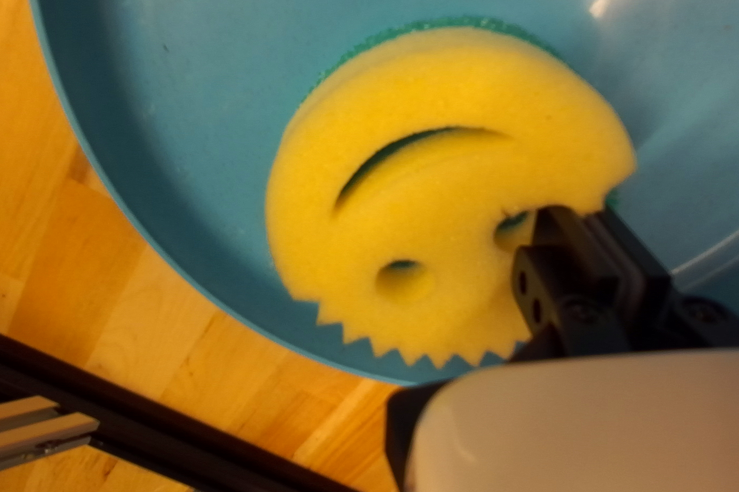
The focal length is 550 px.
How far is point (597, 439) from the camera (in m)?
0.067
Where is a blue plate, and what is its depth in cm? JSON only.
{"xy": [185, 92], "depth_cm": 17.2}
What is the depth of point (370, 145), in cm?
13.5
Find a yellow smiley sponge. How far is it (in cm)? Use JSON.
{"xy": [431, 194], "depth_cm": 14.2}
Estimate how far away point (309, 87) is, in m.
0.170
